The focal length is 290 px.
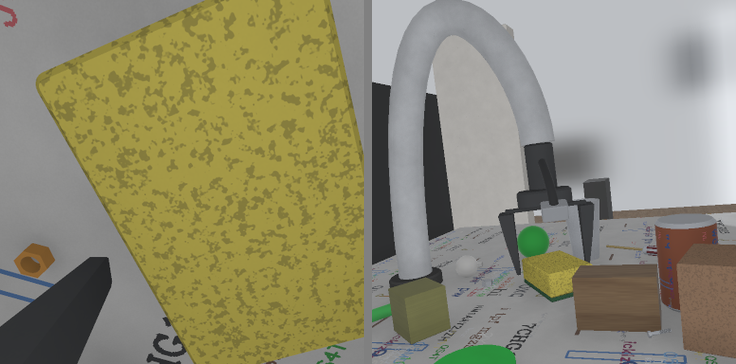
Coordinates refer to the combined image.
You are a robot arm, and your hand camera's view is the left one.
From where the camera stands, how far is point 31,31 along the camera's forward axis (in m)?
0.111

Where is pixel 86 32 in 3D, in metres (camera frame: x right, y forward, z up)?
(-0.033, 0.108, 0.053)

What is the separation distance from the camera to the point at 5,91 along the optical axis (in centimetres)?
12.0

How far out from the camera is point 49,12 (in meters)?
0.107

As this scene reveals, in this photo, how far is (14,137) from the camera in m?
0.126

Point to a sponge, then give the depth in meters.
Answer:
(235, 170), 0.075 meters

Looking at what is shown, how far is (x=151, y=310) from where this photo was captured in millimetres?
150

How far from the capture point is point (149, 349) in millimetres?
159

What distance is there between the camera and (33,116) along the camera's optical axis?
122mm

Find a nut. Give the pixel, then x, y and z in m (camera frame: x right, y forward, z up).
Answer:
(31, 264), at (-0.068, 0.145, -0.038)

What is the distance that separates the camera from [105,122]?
7.6cm
